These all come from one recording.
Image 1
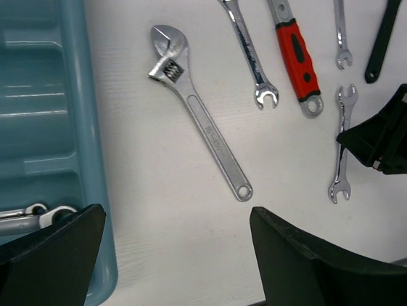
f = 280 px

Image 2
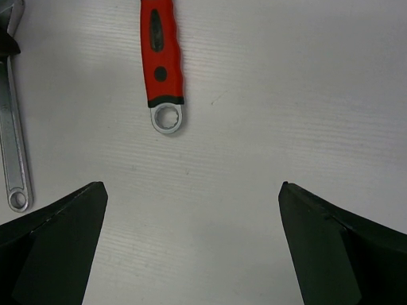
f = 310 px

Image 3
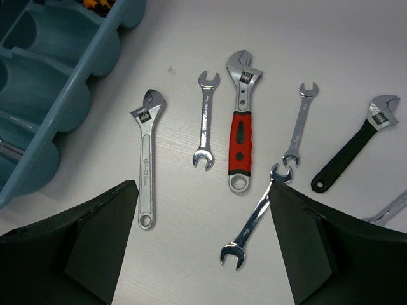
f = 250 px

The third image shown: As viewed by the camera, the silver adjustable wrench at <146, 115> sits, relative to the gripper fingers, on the left.
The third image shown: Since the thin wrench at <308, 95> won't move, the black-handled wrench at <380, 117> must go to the left in the image to meet it.
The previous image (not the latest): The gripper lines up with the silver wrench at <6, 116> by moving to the left.
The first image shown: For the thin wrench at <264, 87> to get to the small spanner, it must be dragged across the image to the right.
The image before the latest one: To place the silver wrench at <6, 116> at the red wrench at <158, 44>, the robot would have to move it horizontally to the right in the image.
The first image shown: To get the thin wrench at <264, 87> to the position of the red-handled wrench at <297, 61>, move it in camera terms 43mm right, 34mm up and 5mm back.
